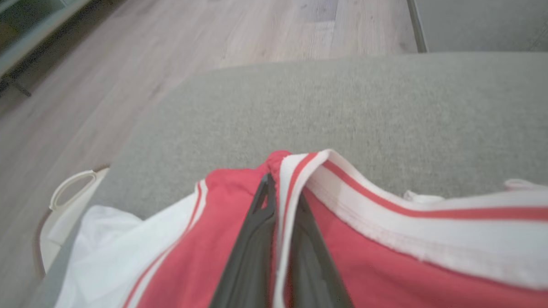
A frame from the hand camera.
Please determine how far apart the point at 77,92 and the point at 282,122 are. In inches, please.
49.5 in
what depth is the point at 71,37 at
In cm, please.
137.4 cm
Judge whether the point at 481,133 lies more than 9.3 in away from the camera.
no
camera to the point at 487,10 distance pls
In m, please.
0.339 m
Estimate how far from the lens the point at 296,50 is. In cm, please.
87.3 cm
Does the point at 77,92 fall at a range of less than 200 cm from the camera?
yes
